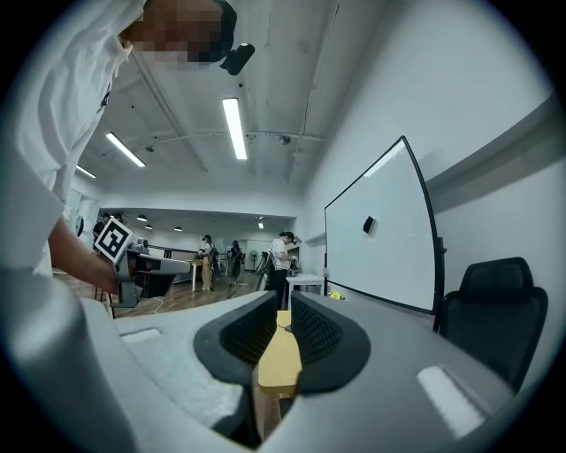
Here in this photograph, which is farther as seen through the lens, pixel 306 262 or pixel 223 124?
pixel 306 262

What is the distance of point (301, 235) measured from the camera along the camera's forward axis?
340.7 cm

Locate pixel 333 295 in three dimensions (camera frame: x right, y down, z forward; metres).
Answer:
(0.308, 0.411, 0.716)

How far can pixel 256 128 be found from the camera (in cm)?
213.6

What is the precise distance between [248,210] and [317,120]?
253.6 centimetres

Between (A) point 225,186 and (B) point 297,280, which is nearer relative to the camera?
(B) point 297,280

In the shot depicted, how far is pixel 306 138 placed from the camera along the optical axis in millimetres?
2086

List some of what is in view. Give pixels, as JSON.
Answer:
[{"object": "tabletop", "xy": [279, 359]}]

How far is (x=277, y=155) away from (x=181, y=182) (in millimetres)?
3012

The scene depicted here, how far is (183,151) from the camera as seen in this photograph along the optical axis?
9.129 ft

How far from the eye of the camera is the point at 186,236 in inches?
182.30

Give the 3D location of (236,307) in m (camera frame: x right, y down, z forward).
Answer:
(-0.028, 0.051, 0.075)

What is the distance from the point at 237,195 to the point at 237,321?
3.74 m

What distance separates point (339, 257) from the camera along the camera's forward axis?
4.097 feet

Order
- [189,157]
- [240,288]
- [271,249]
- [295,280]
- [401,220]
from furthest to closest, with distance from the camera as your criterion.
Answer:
[240,288], [189,157], [271,249], [295,280], [401,220]

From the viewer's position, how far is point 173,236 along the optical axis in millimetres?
4513

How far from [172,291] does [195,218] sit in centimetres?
306.6

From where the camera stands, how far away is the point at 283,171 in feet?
11.35
